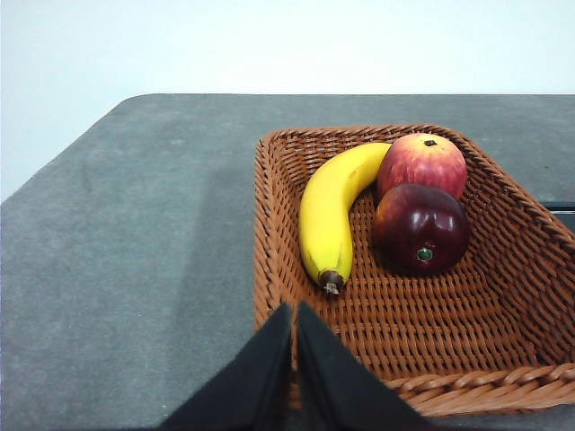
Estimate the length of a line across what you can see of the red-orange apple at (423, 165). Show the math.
Physical size: about 6.7 cm
Opposite edges: (380, 165), (465, 165)
Size in the image = 465 - 380 = 85 px
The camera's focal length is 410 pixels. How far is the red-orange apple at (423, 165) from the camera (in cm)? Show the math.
Depth = focal length * physical size / size in the image = 410 * 6.7 / 85 = 32.3 cm
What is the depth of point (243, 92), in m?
0.699
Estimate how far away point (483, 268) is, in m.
0.300
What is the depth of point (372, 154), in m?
0.366
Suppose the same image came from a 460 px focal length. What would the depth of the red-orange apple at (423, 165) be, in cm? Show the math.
Depth = focal length * physical size / size in the image = 460 * 6.7 / 85 = 36.3 cm
